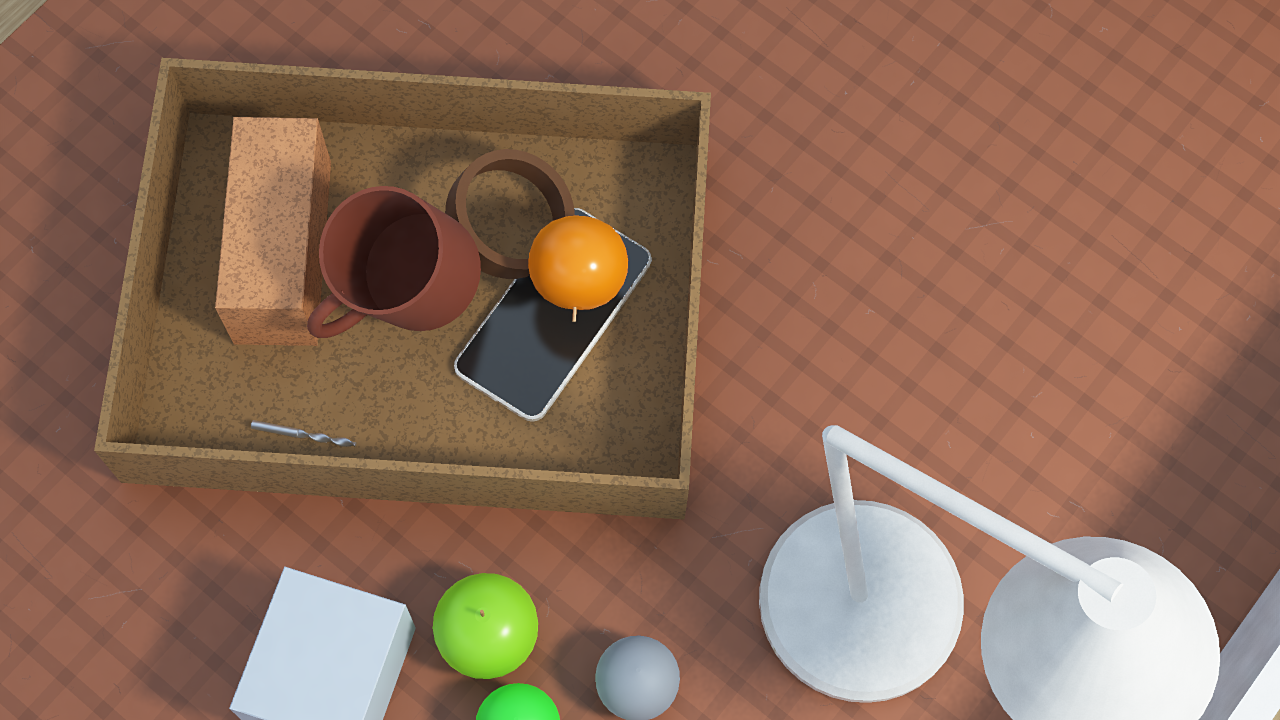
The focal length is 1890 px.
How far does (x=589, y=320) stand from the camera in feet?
4.515

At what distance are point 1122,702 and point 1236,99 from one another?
62.7 cm

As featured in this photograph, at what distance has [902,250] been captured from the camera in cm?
141.2

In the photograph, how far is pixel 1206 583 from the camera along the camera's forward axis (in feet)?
4.354

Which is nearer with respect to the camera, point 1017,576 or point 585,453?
point 1017,576

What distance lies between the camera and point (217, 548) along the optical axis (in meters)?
1.324

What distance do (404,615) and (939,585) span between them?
0.367m

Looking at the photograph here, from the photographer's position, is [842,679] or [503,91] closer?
[842,679]

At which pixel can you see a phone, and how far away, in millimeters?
(539, 341), 1370 millimeters

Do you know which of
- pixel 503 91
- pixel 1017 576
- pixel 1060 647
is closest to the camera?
pixel 1060 647

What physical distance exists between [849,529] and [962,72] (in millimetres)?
446

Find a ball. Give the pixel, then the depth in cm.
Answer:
(637, 678), 124.1 cm

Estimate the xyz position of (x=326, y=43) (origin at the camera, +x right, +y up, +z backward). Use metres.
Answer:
(-0.243, 0.245, -1.465)

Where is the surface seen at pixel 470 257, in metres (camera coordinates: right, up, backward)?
(-0.118, 0.071, -1.311)

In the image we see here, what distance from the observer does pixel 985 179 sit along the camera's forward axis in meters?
1.434

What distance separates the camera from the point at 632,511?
1.326 m

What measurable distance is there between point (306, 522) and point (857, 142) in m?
0.502

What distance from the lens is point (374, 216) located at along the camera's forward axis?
1.315 m

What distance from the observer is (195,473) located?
130.5cm
